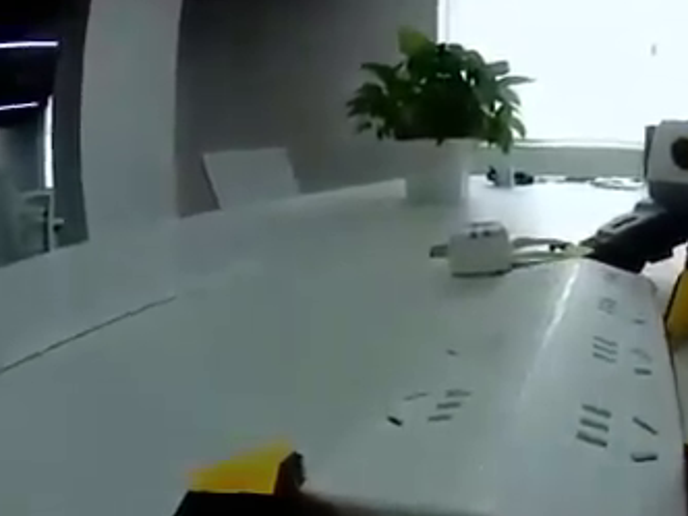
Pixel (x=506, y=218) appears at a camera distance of 2.0 feet.
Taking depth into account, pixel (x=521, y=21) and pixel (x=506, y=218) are 6.6 feet apart.
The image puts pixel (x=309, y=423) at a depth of 0.5 feet.
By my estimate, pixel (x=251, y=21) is 9.4 feet from the camera.
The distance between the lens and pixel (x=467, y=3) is 7.1 feet.
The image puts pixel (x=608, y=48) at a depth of 5.9 feet.
